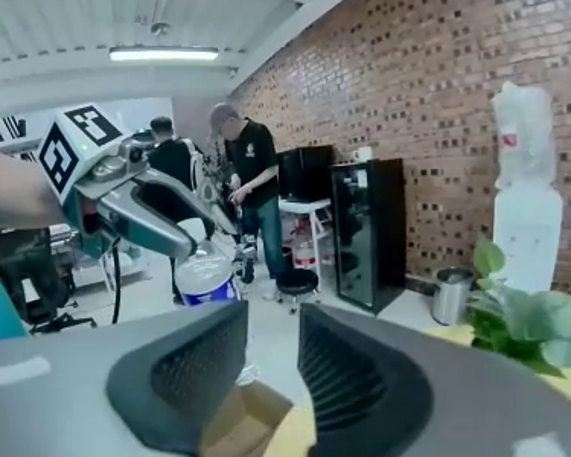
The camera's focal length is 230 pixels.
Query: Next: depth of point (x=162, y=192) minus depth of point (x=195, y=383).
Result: Along the depth axis, point (x=162, y=192) lies beyond point (x=195, y=383) by 167 mm.
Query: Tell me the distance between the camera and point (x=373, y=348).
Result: The distance from the camera to point (x=373, y=348) is 69 mm.
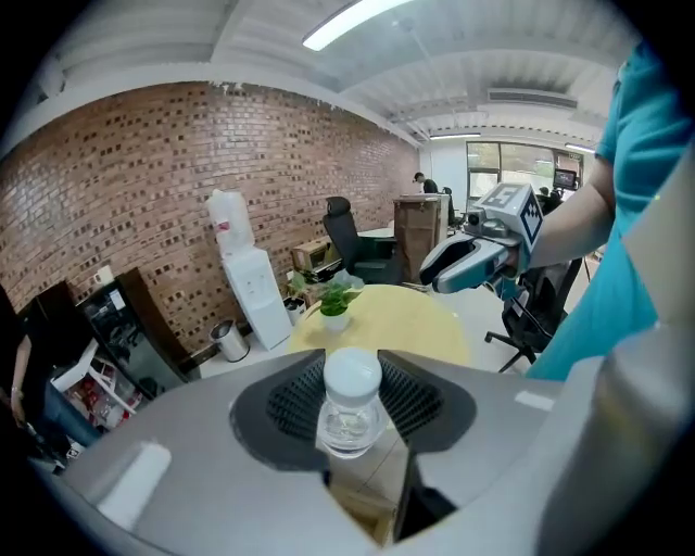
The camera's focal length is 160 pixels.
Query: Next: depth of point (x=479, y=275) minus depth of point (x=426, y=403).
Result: Along the depth axis, point (x=479, y=275) lies beyond point (x=426, y=403) by 89 mm.
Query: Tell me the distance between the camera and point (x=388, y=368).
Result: The distance from the camera to point (x=388, y=368) is 95 mm.
